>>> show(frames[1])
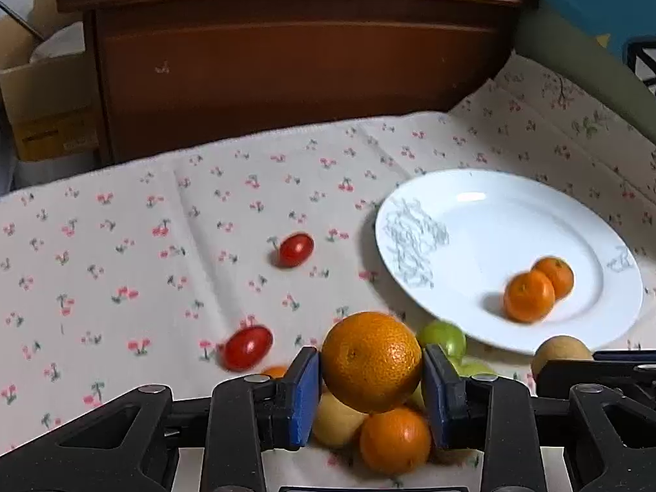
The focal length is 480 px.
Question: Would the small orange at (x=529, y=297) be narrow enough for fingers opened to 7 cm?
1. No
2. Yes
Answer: 2

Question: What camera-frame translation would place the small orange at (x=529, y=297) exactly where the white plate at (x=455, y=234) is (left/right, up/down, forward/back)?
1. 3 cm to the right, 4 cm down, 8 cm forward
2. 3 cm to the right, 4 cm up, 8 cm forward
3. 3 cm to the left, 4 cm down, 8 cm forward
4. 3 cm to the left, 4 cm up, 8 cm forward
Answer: 4

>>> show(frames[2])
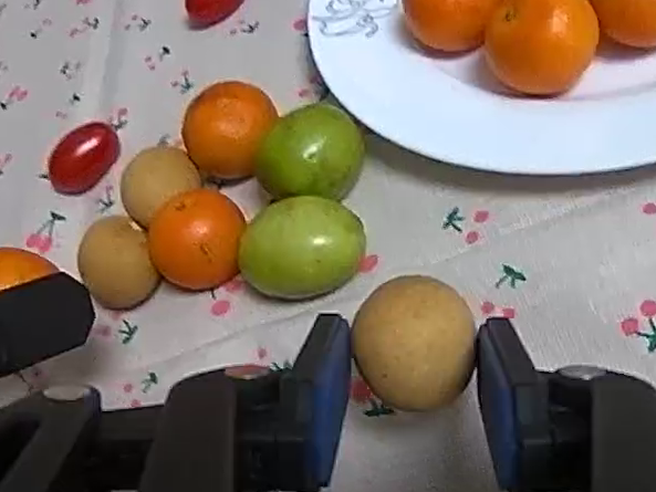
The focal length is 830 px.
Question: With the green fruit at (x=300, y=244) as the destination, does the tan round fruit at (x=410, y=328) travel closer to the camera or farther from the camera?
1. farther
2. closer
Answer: 1

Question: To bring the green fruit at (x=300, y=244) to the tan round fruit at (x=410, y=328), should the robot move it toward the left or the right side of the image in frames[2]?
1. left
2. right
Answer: 2

